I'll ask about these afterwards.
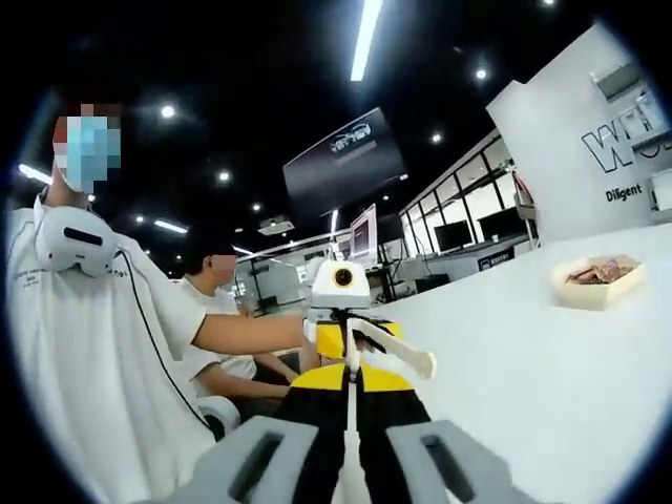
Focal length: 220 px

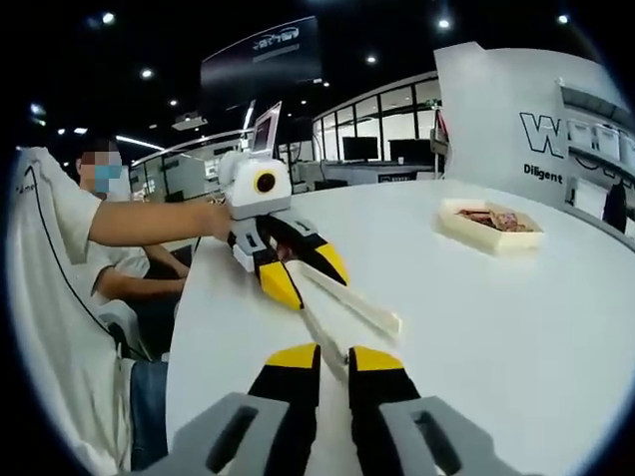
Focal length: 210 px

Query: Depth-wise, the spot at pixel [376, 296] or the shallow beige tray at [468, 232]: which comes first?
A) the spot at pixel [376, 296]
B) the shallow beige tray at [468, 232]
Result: A
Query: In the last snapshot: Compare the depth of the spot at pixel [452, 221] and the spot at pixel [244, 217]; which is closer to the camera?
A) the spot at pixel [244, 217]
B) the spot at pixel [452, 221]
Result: A
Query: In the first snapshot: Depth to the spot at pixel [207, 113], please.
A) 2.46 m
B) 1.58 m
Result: B
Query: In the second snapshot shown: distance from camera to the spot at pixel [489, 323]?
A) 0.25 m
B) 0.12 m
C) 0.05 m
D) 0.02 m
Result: B
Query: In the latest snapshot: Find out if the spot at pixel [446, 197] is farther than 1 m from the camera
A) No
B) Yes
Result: A
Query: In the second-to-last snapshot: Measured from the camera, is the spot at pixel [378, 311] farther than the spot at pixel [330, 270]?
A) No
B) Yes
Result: B
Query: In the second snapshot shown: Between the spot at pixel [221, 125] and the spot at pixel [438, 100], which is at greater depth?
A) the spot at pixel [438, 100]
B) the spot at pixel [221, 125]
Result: B
